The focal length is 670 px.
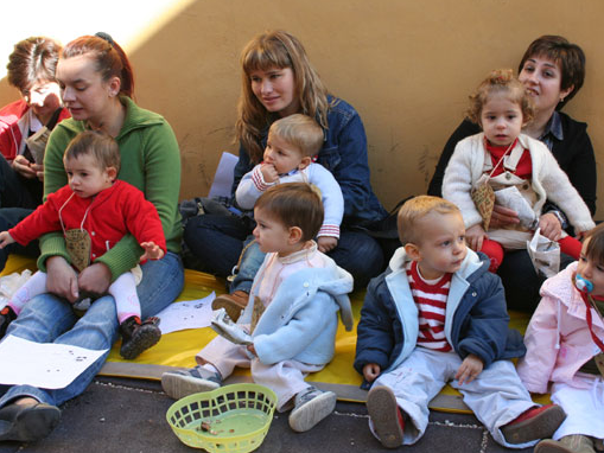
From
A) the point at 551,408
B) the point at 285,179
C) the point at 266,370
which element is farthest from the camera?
the point at 285,179

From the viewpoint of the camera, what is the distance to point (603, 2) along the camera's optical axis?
10.4ft

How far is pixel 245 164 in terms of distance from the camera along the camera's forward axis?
345cm

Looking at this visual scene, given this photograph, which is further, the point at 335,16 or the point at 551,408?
the point at 335,16

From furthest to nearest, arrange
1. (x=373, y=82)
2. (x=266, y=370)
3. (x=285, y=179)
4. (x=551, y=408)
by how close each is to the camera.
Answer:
(x=373, y=82) > (x=285, y=179) > (x=266, y=370) > (x=551, y=408)

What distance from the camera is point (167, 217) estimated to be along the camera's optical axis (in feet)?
10.4

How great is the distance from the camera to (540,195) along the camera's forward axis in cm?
292

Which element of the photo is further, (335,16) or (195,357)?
(335,16)

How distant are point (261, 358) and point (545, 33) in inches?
84.9

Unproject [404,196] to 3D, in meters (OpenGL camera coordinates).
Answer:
(0.57, 0.17, -3.72)

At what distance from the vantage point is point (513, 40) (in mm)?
3338

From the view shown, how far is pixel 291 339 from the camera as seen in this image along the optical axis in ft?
7.95

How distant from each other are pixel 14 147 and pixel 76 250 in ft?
3.67

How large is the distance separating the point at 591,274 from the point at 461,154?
1.00m

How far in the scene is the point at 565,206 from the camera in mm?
2961

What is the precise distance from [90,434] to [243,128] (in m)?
1.67

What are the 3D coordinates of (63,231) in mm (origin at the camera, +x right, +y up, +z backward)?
(-1068, -24, -3055)

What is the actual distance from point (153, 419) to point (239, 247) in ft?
3.70

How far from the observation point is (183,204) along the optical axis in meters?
3.68

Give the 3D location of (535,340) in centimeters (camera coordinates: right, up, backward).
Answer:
(85, -41, -240)

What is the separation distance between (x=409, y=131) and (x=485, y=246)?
0.93 metres

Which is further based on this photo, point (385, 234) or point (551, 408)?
point (385, 234)

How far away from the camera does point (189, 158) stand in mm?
4069
